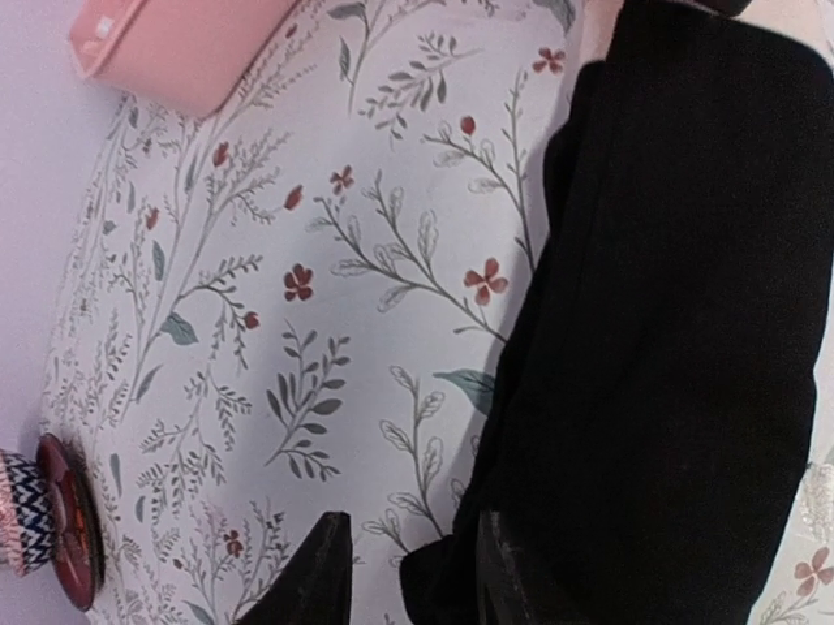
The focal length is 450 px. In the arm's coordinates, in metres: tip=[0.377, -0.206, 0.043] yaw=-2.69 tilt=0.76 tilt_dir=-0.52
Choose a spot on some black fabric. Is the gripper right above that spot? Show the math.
Black fabric: at (644, 449)
Going straight down, the gripper lands at: (470, 495)
Error right in the image ≈ 0.050 m
Error up in the image ≈ 0.016 m
Image right, in the arm's axes = (cos(yaw), sin(yaw)) = (cos(-2.69), sin(-2.69)) = (-0.900, -0.436)
Image up, in the arm's axes = (-sin(yaw), cos(yaw)) = (0.436, -0.900)
Move = error right × image right + error up × image up = 0.050 × (-0.900, -0.436) + 0.016 × (0.436, -0.900) = (-0.038, -0.036) m
New position = tip + move = (0.377, -0.206) + (-0.038, -0.036) = (0.339, -0.242) m
Distance to move = √((-0.038)² + (-0.036)²) = 0.052 m
Lined up (within 0.02 m)? 0.052 ≥ 0.02, so no
